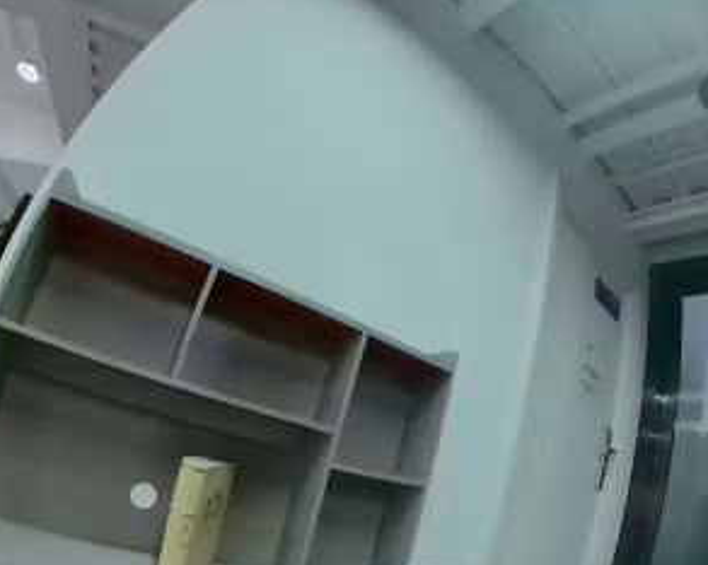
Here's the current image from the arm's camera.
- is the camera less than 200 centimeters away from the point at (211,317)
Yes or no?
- yes
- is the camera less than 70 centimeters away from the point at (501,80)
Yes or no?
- no
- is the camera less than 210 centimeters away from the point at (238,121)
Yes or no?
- yes
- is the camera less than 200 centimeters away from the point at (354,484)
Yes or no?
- yes
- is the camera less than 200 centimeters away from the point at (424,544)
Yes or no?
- yes
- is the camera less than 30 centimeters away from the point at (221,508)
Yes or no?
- no
